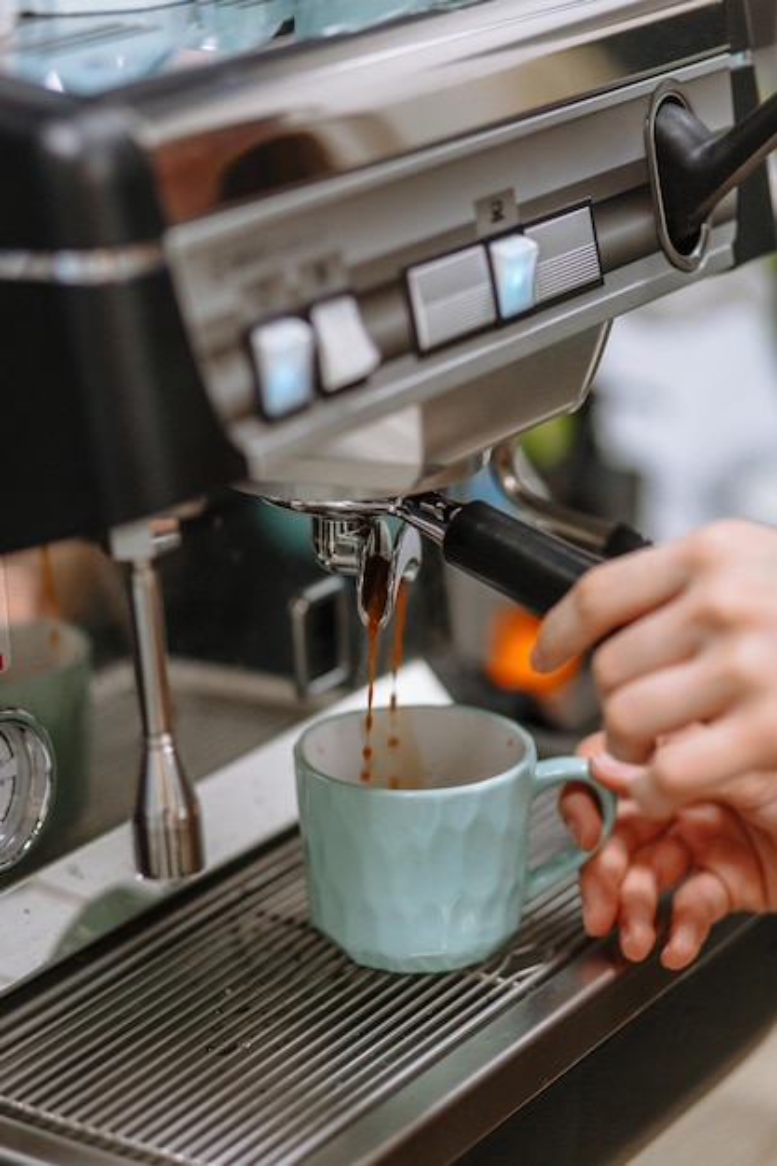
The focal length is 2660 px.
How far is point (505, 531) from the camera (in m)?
0.950
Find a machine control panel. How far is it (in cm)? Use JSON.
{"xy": [433, 291], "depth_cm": 89.1}
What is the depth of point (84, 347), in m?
0.809
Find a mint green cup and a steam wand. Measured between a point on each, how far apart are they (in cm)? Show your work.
Mint green cup: at (425, 831), depth ≈ 104.0 cm
Steam wand: at (159, 759), depth ≈ 94.8 cm
Gap across the image ≈ 10.2 cm
Depth gap = 104.0 − 94.8 = 9.2 cm
Distance = √(gap across the image² + depth gap²) = √(10.2² + 9.2²) = 13.7 cm
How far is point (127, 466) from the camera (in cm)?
82.1
